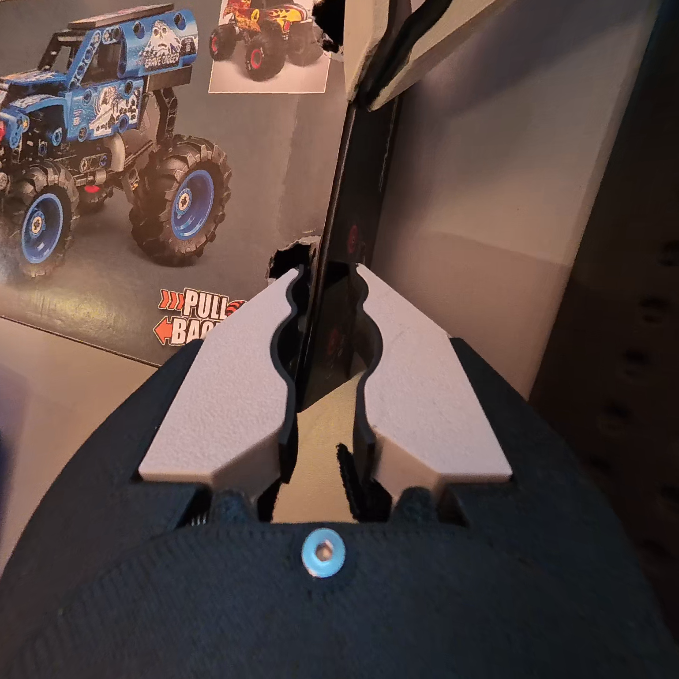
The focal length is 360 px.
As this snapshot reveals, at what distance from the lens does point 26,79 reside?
0.166 m

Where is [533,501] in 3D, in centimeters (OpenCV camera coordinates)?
(3.2, 2.6, 6.3)

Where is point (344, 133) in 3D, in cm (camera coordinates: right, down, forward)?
(0.2, -7.6, 12.2)

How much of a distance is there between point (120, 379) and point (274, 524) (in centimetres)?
24.8

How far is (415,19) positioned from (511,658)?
0.142 m

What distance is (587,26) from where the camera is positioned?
0.497 ft

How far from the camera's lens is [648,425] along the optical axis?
5.59 inches

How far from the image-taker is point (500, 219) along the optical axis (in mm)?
169

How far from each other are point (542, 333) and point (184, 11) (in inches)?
8.40

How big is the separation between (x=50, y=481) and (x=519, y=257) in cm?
36.4

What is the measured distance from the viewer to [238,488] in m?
0.068

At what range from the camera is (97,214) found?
0.157 m

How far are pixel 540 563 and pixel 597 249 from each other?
0.462ft

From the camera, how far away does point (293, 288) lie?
0.115 metres

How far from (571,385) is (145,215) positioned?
19.6cm

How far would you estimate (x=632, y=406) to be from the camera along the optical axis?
14.3 centimetres

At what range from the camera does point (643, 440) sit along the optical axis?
0.469ft

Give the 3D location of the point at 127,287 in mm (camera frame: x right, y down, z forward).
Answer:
(-95, -24, 153)
